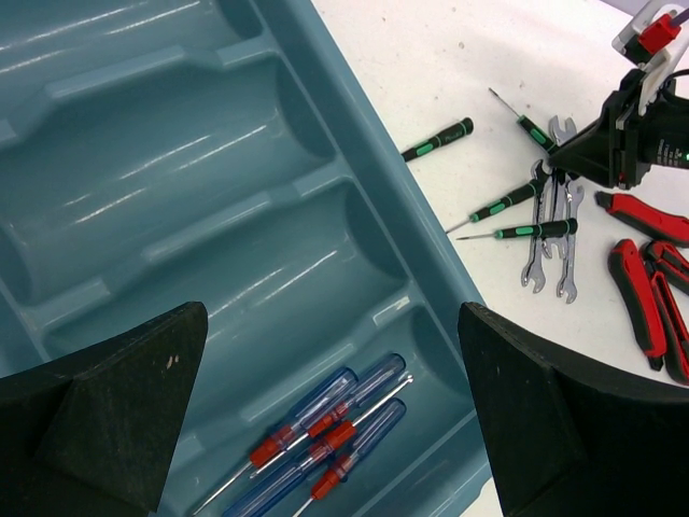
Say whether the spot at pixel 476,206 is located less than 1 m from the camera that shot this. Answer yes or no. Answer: yes
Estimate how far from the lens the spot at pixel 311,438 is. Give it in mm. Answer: about 339 mm
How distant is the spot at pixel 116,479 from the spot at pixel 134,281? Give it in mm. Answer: about 211 mm
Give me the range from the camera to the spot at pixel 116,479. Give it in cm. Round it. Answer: about 9 cm
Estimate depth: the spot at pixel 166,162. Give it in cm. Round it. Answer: about 34 cm
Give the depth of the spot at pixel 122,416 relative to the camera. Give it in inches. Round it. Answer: about 4 in
